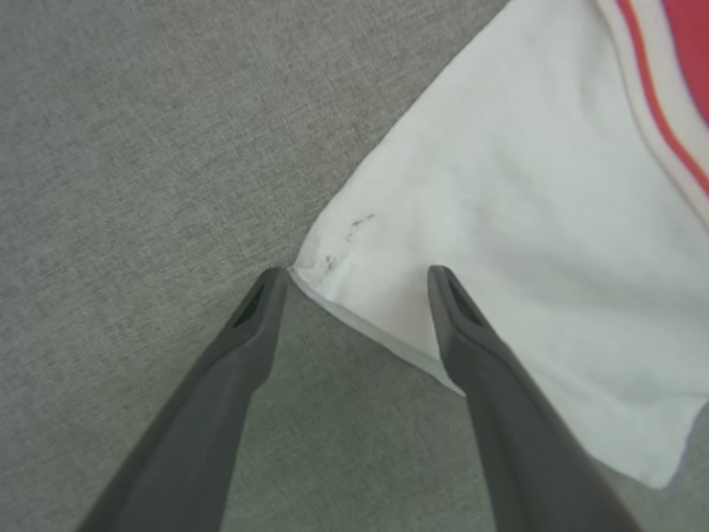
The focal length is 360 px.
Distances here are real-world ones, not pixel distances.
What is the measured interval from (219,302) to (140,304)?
2.6 centimetres

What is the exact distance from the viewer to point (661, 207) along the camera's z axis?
107mm

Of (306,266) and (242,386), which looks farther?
(306,266)

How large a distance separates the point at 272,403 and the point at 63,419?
7.0 cm

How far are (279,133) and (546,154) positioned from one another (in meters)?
0.081

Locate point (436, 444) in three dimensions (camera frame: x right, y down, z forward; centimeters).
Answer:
(2.6, 5.6, 11.6)

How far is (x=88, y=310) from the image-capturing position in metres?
0.112

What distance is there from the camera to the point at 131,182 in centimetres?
11.0

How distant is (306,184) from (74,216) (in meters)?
0.076

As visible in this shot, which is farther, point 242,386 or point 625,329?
point 625,329

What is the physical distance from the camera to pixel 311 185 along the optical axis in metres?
0.110

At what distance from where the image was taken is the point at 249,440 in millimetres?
115

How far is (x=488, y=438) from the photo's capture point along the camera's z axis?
69 millimetres

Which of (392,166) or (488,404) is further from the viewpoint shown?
(392,166)

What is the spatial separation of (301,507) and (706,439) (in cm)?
13.6

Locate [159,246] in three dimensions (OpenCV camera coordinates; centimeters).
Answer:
(-6.1, -0.6, 11.1)

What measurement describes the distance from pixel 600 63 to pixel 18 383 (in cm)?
21.4

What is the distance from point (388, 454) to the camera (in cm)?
11.6

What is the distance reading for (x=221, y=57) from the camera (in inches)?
4.32

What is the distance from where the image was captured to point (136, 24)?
11.0cm

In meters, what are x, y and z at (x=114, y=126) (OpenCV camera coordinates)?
(-0.077, -0.045, 0.110)
